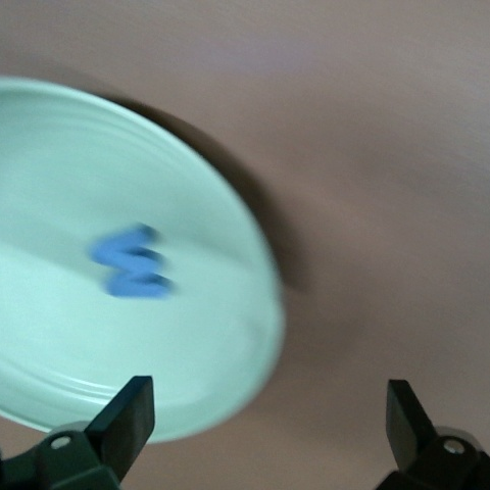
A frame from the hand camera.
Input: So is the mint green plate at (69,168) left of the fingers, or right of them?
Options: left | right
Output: left
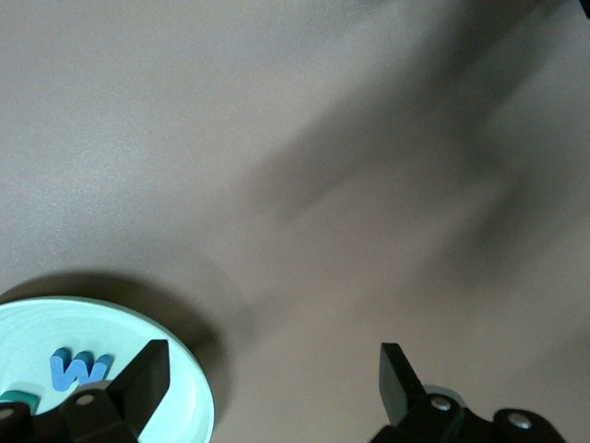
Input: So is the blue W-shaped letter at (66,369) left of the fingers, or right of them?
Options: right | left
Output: left
